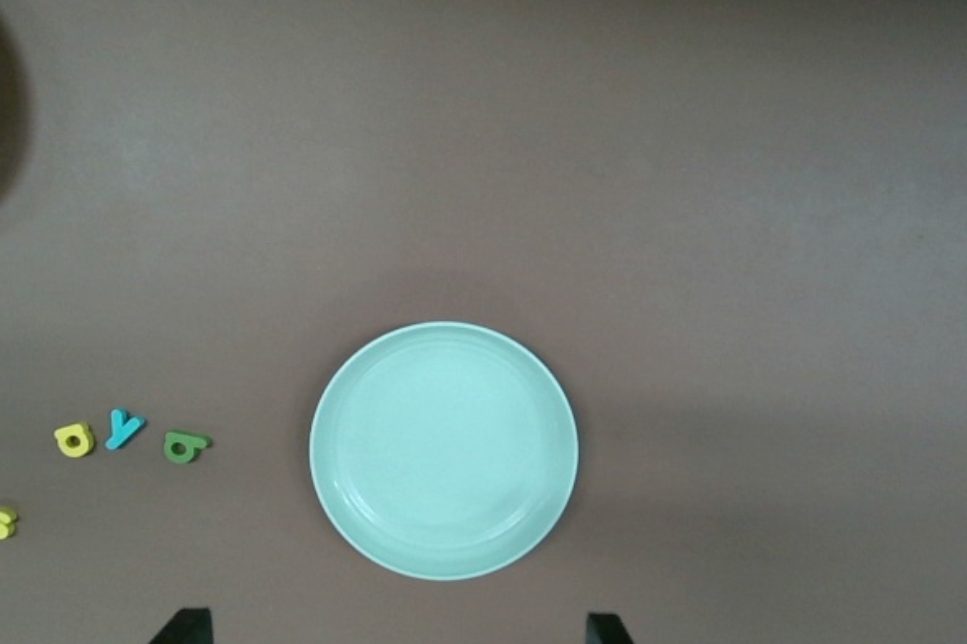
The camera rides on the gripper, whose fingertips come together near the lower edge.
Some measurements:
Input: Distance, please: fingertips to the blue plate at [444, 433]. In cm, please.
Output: approx. 32.6 centimeters
